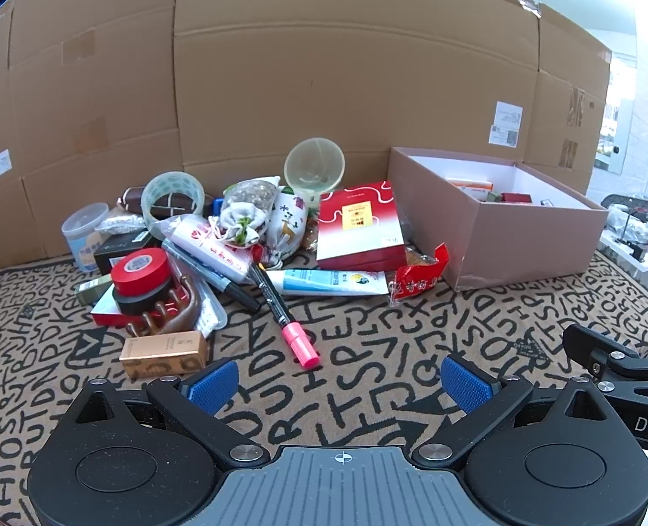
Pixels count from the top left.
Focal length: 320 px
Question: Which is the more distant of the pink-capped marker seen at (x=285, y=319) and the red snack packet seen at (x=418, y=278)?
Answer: red snack packet

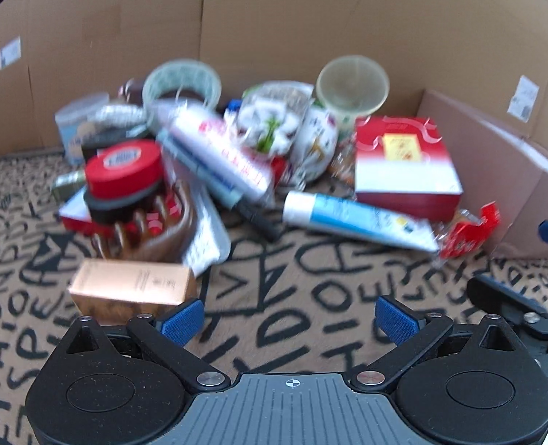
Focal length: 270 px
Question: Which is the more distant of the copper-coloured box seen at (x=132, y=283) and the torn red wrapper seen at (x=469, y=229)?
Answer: torn red wrapper

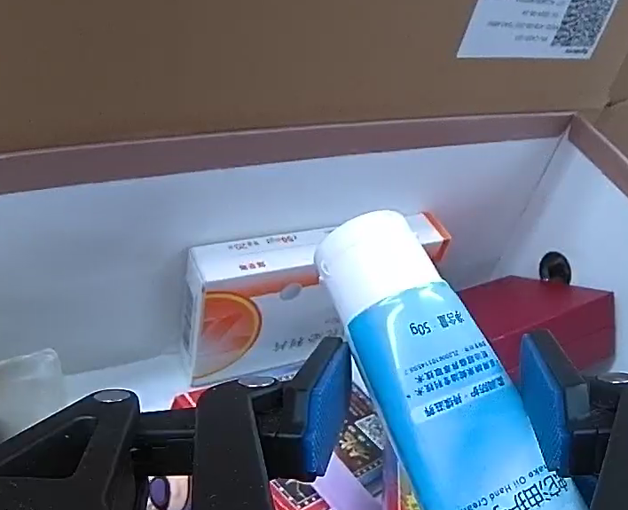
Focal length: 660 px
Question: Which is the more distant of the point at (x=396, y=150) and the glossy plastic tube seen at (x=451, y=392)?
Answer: point at (x=396, y=150)

